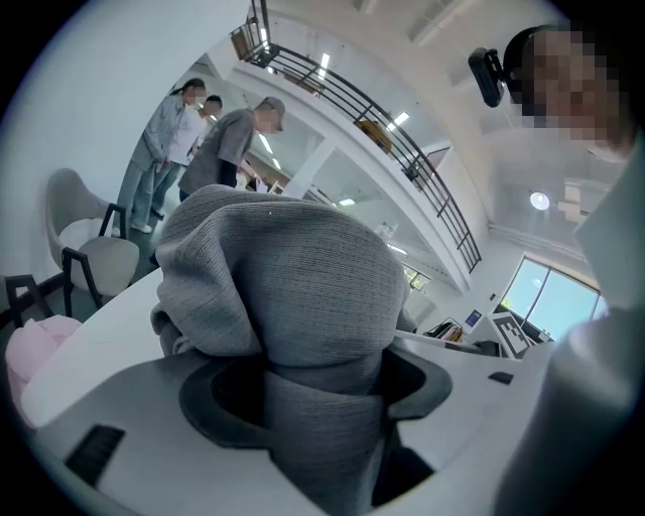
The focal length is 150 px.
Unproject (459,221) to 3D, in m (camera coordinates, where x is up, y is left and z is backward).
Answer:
(1.047, -3.713, -3.228)

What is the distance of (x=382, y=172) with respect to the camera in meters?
2.414

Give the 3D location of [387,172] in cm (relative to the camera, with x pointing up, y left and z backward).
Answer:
(157.5, -119.2, -240.9)

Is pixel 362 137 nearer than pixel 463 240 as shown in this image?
Yes

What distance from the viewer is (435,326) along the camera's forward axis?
393.3 centimetres

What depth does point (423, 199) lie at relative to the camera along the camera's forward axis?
2.596m

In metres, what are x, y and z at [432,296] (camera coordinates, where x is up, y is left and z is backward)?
(-1.314, -3.959, -4.644)

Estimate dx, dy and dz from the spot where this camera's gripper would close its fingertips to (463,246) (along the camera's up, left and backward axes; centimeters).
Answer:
(44.3, -407.1, -334.5)

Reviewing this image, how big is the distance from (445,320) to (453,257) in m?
2.057

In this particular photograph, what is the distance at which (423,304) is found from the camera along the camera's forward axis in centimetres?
440.0

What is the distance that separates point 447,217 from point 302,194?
136.49 inches

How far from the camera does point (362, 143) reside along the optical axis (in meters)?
2.128

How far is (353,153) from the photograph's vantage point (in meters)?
2.251

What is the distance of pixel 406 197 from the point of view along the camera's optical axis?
2.621 m

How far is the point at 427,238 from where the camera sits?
118.69 inches

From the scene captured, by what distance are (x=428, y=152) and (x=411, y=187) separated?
2.797 m

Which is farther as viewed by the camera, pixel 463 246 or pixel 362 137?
pixel 463 246

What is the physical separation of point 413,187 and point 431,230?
3.609ft

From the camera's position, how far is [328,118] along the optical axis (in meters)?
1.939

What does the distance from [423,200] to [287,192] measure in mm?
2615

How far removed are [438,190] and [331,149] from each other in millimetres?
2667

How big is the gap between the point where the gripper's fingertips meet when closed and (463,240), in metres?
5.146
